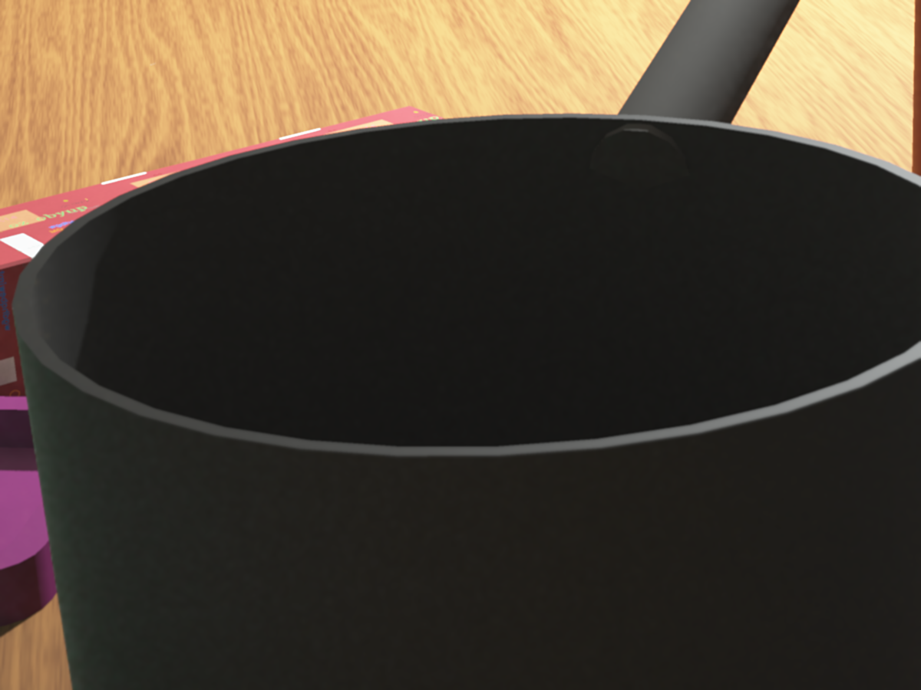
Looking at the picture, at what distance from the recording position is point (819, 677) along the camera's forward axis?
393 mm

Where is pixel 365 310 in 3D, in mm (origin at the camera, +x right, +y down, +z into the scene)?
(-20, -7, 524)

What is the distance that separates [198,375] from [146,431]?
12.3 cm

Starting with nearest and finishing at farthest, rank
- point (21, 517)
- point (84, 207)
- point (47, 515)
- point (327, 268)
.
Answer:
point (47, 515)
point (327, 268)
point (21, 517)
point (84, 207)

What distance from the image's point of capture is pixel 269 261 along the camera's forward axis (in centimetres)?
51.0

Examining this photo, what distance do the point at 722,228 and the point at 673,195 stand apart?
0.040 feet

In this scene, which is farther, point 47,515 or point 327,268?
point 327,268

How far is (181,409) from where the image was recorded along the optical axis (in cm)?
50.2

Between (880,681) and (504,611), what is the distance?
0.231 feet

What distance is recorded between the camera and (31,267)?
446 millimetres

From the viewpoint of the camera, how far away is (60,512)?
0.417m

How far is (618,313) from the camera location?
1.727 feet

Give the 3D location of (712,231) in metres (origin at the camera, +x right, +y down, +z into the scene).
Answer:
(0.051, -0.023, 0.511)

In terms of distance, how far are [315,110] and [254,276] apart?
36.1 cm

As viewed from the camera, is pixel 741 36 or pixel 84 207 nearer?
pixel 741 36

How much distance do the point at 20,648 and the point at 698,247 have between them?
0.161 m

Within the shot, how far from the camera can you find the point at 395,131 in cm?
51.4

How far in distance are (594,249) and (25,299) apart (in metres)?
0.138

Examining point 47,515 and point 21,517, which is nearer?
point 47,515

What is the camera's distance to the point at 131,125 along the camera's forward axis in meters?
0.859

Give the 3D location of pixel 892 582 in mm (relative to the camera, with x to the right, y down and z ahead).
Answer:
(69, 38, 398)

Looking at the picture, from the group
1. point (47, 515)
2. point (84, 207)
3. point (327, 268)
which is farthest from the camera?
point (84, 207)

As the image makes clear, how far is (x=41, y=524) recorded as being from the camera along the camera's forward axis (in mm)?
538
